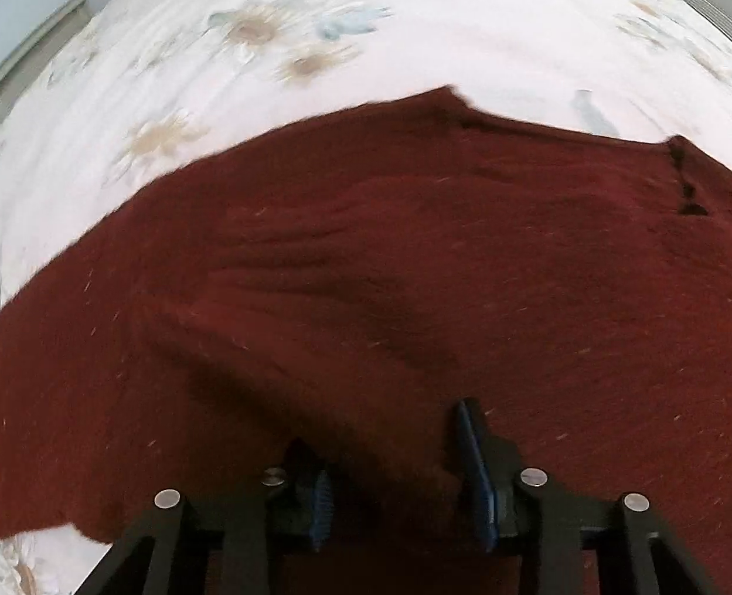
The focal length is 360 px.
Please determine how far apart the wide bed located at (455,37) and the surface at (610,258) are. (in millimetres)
Approximately 191 mm.
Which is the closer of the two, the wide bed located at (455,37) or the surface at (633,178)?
The surface at (633,178) is the nearer one.
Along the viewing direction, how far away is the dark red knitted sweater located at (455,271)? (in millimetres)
The depth is 124 mm.
